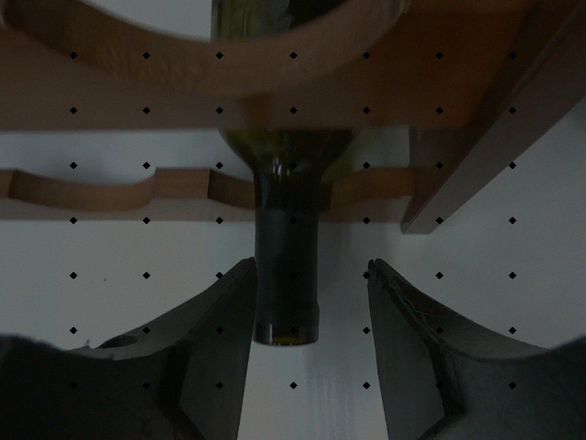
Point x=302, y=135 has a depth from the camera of 164 mm.
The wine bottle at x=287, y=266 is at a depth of 161 mm.
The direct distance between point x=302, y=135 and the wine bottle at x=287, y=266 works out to 54 mm.
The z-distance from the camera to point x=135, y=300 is 215 mm.
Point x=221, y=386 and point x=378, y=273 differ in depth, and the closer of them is point x=221, y=386.
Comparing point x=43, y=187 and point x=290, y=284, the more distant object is point x=43, y=187.
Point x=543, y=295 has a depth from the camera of 190 mm.
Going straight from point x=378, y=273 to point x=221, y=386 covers 57 mm.
